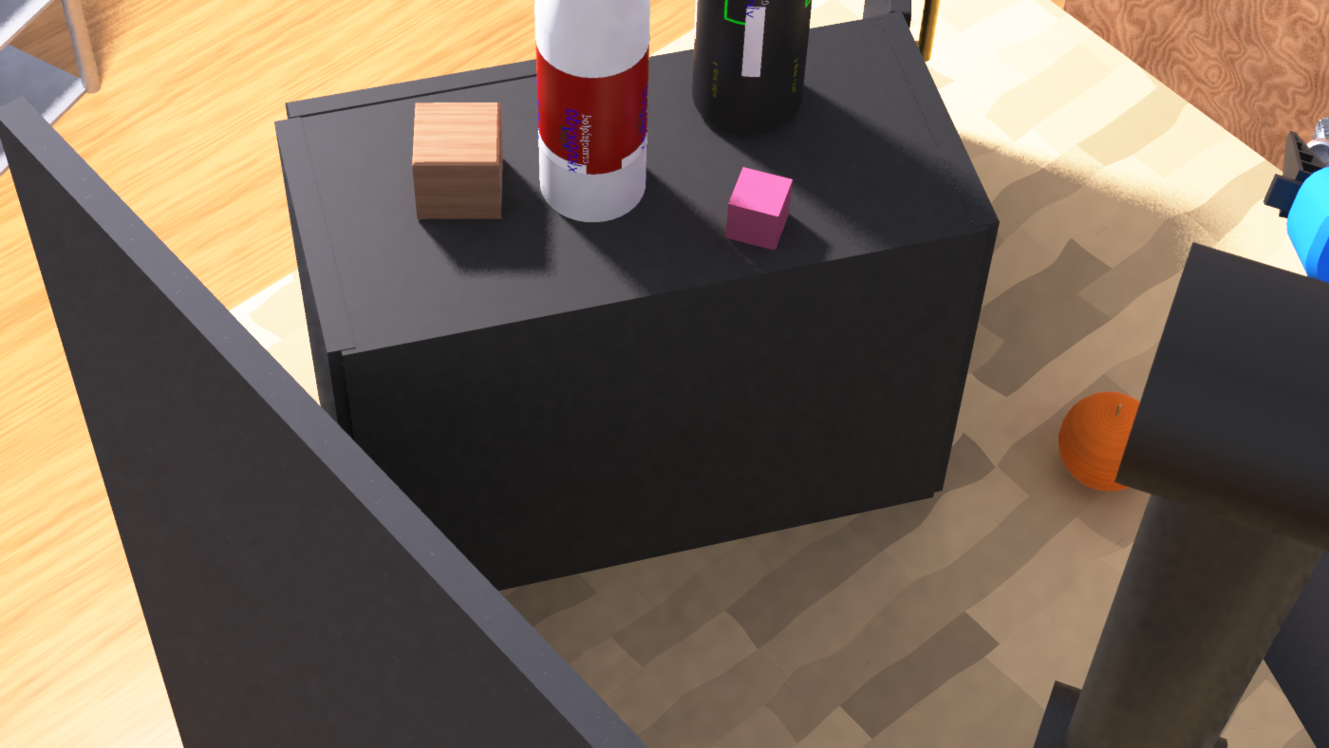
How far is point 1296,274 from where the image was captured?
2.510 feet

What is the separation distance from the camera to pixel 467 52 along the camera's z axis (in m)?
2.646

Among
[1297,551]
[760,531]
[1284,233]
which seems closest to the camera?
[1297,551]

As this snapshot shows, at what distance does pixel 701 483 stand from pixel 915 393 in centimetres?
14.3

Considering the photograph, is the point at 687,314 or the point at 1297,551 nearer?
the point at 1297,551

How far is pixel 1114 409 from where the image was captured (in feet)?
4.876

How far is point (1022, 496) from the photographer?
1.516 m

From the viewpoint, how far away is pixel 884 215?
1304 mm

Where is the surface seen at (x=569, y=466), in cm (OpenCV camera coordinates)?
(-5.7, 5.5, 137.5)

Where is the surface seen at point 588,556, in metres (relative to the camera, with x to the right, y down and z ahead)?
(-0.048, 0.115, 1.460)

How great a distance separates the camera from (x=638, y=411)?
134.9 cm

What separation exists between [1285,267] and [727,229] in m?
0.538

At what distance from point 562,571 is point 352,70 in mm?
1283

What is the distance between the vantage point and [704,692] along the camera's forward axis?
4.669 ft

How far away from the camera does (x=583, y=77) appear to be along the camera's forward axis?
1204 millimetres

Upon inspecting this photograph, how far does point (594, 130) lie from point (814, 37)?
0.691 feet

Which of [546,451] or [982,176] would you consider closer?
[546,451]
